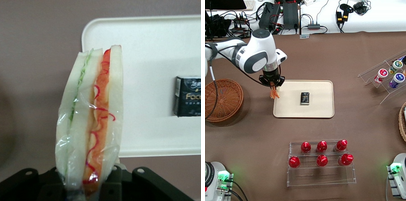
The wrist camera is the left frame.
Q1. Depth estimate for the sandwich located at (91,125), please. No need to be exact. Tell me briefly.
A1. Around 11 cm.

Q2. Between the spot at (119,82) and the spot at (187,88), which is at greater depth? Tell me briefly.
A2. the spot at (187,88)

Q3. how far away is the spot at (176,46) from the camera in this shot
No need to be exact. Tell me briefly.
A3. 28 cm.

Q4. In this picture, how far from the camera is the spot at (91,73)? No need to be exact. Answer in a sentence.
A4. That's 14 cm.

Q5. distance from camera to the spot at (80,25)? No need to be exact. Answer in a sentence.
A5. The depth is 29 cm.

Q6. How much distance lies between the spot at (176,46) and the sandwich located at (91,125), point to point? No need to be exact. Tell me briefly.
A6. Around 25 cm.

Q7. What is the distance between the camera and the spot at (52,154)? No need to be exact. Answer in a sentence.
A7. Its depth is about 36 cm.

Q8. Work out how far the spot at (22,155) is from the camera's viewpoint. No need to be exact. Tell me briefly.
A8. 36 cm, roughly.

